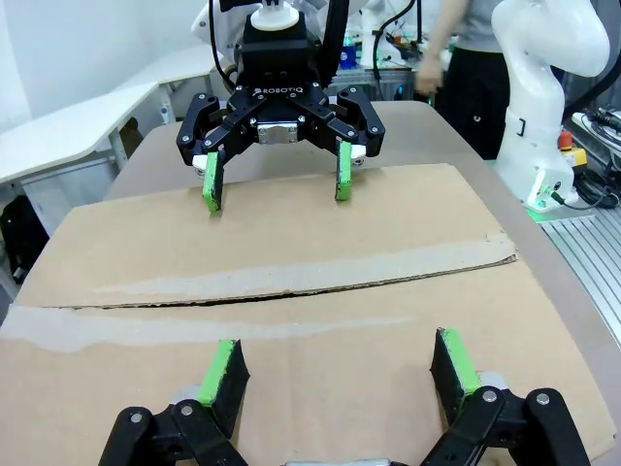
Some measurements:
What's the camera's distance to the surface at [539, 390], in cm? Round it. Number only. 9
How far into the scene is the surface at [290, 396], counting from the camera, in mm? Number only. 132
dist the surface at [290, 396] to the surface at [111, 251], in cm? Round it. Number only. 17
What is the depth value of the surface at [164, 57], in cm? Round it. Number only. 208
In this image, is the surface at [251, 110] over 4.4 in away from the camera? Yes.
